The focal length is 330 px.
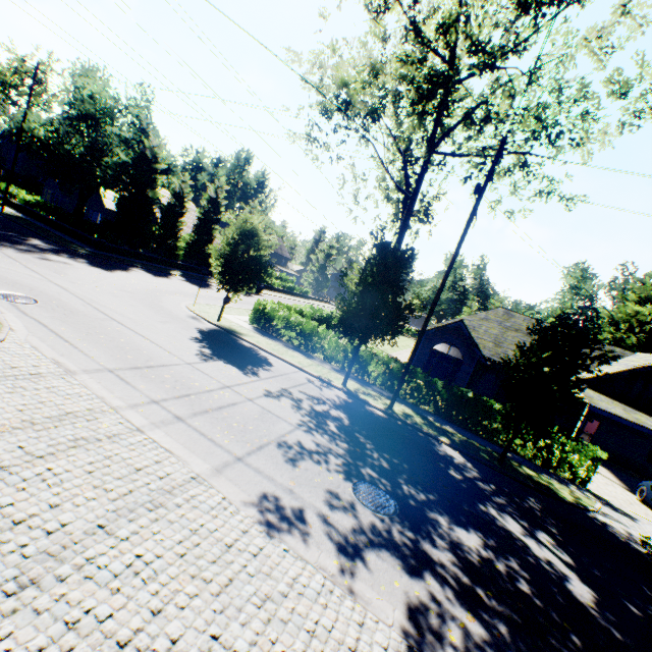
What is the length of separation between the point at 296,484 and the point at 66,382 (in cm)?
570

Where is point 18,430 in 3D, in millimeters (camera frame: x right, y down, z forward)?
(-5215, 1773, 5535)

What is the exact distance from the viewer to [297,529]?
5789mm

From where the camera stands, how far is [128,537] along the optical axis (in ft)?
14.6

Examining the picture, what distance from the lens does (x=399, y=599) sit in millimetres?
5172

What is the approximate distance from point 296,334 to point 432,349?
37.9ft

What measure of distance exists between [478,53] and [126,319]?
58.4 ft

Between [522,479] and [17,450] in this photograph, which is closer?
[17,450]

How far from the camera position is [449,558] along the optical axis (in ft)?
21.5

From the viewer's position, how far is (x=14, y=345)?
8.11m

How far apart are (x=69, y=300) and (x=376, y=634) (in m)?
14.6

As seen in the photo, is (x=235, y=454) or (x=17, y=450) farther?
(x=235, y=454)

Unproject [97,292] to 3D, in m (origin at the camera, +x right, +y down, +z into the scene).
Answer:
(-10.64, -1.54, 15.17)

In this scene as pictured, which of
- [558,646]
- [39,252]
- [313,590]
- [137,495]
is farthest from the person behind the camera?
[39,252]

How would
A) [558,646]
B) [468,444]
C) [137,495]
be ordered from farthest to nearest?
[468,444] > [558,646] > [137,495]

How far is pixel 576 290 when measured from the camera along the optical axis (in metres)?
65.6

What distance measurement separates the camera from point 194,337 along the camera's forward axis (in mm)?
14172

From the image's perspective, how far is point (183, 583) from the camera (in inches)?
163

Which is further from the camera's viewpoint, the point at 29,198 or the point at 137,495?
the point at 29,198

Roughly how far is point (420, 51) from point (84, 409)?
793 inches

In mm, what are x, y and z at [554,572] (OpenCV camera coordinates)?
(5234, 5631, 7461)

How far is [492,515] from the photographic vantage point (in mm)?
8867

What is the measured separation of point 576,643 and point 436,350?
20.0 metres
